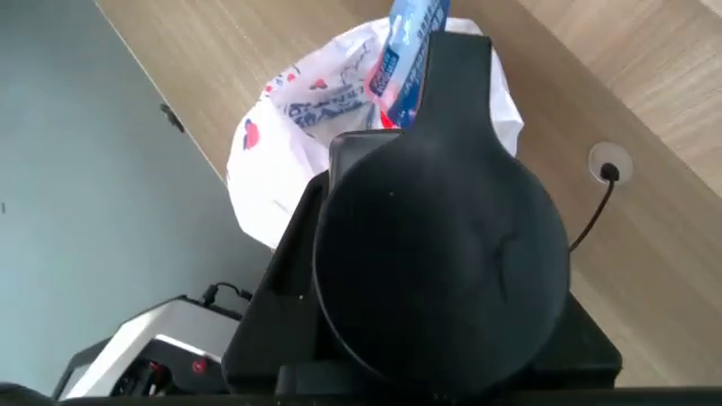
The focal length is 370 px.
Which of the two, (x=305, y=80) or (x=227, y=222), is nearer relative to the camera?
(x=305, y=80)

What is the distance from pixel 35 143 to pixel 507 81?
140.0cm

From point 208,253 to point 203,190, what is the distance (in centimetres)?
19.5

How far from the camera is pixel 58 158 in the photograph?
1.153m

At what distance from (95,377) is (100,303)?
0.389 metres

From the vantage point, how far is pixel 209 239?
1.103m

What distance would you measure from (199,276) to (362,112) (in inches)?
33.76

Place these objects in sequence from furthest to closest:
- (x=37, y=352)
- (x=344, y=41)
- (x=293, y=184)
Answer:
(x=37, y=352), (x=344, y=41), (x=293, y=184)

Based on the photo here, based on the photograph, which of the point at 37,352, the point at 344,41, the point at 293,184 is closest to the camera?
the point at 293,184

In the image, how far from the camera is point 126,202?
3.689 feet

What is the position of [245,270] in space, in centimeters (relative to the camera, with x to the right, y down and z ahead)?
(-33.7, 20.9, 108.9)

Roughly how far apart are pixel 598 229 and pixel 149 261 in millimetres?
1131

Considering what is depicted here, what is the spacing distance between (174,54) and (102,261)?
899 mm

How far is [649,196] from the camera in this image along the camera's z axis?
43.7cm

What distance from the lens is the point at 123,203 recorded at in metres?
1.124

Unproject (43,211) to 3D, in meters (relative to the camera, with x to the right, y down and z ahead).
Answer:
(-0.967, 0.038, 1.121)

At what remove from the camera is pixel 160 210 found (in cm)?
112.0

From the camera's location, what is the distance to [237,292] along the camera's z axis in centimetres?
105.2

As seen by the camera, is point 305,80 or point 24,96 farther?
point 24,96

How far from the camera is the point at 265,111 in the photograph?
363 mm

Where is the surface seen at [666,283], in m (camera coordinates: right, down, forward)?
(0.352, 0.097, 0.417)

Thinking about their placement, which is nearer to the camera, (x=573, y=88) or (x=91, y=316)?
(x=573, y=88)

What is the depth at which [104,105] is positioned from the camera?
3.896 feet
